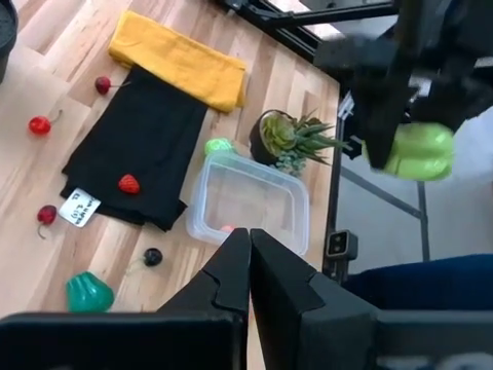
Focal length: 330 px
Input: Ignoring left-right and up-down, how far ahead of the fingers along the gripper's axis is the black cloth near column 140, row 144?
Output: 38.9cm
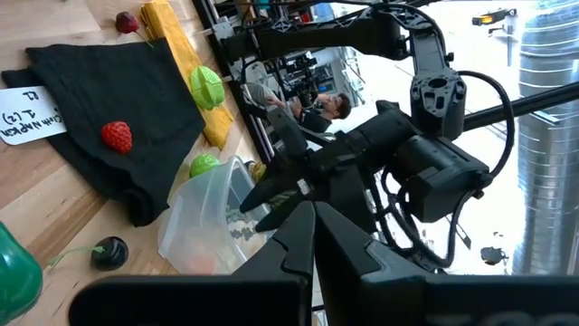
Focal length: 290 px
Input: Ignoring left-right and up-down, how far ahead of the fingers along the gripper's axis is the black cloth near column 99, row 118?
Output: 16.0cm
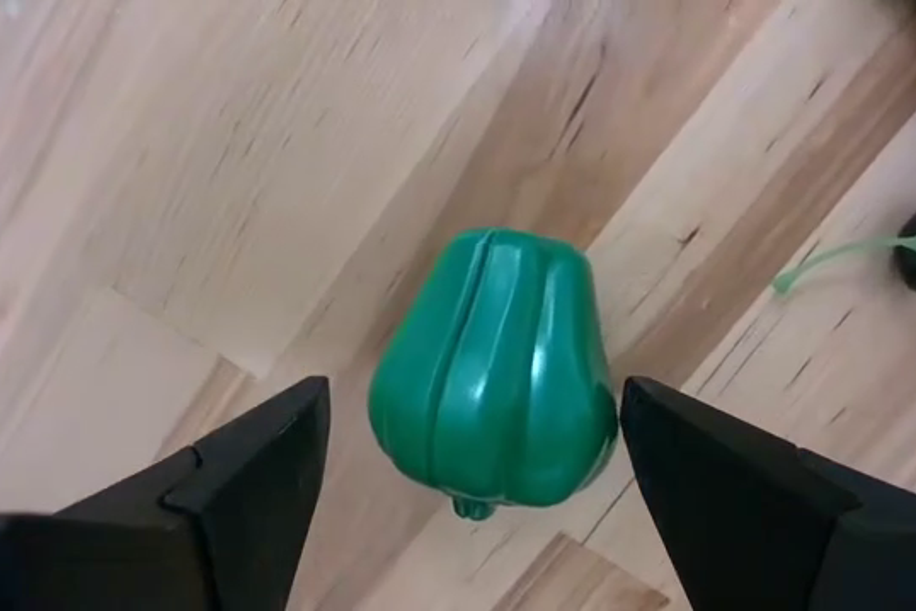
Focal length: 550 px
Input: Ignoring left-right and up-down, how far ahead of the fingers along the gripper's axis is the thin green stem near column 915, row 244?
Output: 2.8cm
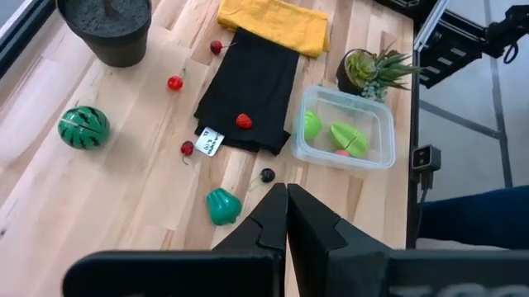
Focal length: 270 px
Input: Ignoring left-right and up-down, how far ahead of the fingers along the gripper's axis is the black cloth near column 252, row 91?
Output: 41.5cm
